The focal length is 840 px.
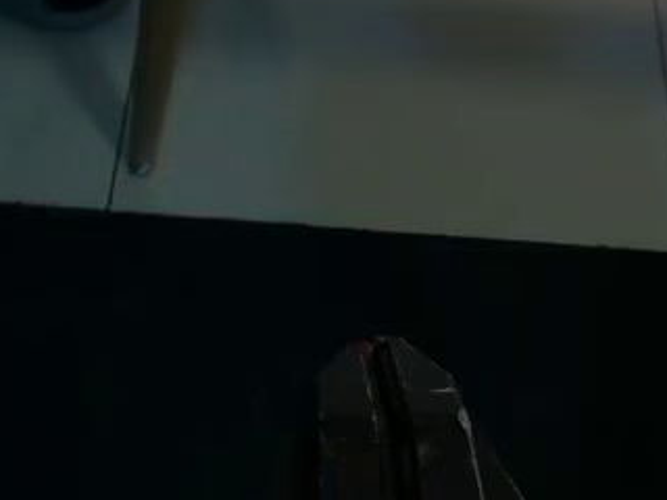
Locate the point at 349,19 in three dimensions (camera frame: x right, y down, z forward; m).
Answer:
(0.016, -0.234, 0.855)

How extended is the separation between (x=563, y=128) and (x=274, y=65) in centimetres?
29.2

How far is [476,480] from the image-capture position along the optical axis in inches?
3.05

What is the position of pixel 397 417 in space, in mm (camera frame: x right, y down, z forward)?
(6, 17, 84)

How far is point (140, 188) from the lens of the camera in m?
0.74

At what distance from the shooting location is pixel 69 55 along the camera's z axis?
32.15 inches

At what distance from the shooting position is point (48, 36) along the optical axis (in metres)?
0.82

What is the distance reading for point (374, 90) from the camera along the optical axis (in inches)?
32.45

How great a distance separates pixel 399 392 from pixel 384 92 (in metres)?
0.76

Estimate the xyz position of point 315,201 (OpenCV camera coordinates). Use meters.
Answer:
(-0.016, -0.044, 0.758)

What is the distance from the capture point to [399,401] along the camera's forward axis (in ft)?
0.28

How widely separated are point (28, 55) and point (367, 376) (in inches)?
31.94

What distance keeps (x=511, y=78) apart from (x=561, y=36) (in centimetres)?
8.1

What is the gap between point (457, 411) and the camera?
0.08 meters

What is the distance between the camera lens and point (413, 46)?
0.85 meters

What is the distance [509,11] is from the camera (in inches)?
34.72

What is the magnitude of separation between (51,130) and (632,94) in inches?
22.71
